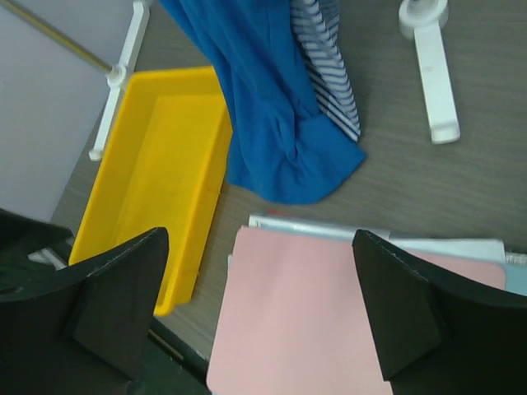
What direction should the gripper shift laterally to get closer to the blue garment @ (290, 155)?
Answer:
Right
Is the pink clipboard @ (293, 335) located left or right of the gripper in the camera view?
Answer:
Right
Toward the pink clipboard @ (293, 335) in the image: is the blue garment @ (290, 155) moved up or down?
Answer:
Down
